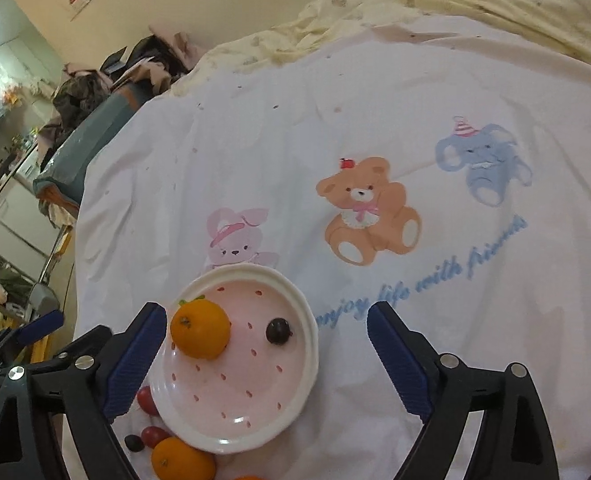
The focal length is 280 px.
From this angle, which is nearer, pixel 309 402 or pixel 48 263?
pixel 309 402

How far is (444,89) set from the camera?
33.9 cm

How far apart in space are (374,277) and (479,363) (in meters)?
0.13

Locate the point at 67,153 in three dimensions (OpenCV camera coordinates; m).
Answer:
(-0.485, -0.185, 0.419)

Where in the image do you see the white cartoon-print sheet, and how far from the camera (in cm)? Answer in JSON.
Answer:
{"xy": [367, 201], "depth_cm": 29.4}

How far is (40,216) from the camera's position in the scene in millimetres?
1721

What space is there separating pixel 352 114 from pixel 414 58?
0.741ft

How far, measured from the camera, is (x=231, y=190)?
0.40 m

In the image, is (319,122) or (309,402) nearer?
(309,402)

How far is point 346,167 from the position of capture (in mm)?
330

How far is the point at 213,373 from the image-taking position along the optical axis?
260 mm

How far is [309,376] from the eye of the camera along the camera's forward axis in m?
0.20

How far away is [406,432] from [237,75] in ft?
2.60

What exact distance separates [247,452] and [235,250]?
23.4cm

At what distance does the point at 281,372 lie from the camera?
237 millimetres

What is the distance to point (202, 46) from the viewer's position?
1.10 m

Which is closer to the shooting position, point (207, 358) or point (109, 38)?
point (207, 358)

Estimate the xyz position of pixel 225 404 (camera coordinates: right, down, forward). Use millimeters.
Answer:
(-66, 166, 235)
